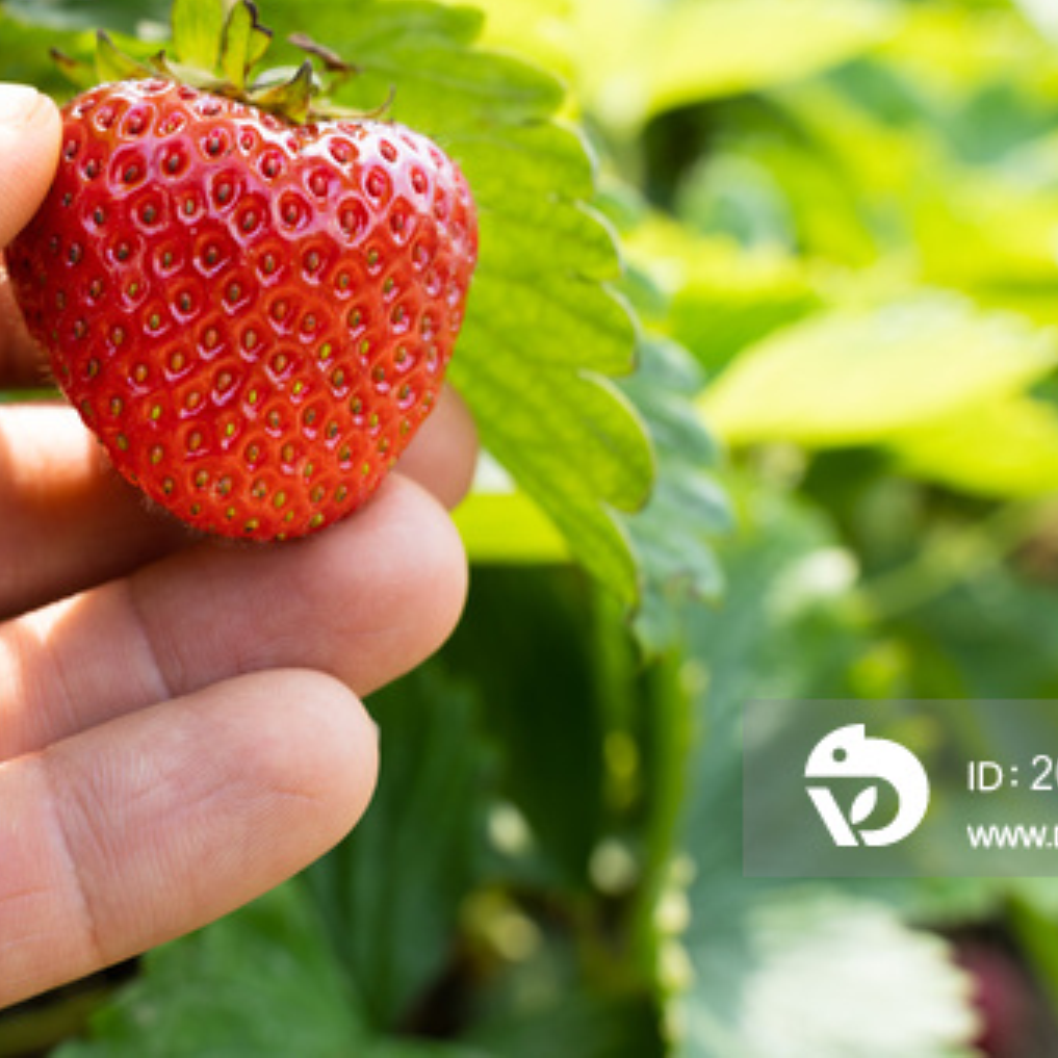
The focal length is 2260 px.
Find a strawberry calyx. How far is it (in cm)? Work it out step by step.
Position in the image: (232, 54)
Opposite edges: (101, 32), (372, 117)
Apparent span = sqrt((372 - 101)**2 + (117 - 32)**2) = 284 px
Actual span ~ 2.6 cm
Depth = focal length * actual span / apparent span = 2260 * 2.6 / 284 = 20.7 cm
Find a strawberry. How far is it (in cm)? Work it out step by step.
Position in the image: (244, 294)
Opposite edges: (82, 95), (382, 475)
Apparent span = sqrt((382 - 82)**2 + (475 - 95)**2) = 484 px
Actual span ~ 4.3 cm
Depth = focal length * actual span / apparent span = 2260 * 4.3 / 484 = 20.1 cm
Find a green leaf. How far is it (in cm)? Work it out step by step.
Position in the image: (519, 263)
Opposite edges: (407, 1), (631, 600)
Apparent span = sqrt((631 - 407)**2 + (600 - 1)**2) = 640 px
Actual span ~ 6.1 cm
Depth = focal length * actual span / apparent span = 2260 * 6.1 / 640 = 21.5 cm
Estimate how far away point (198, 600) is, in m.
0.21
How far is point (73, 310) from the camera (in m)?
0.20
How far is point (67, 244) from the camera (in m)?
0.20
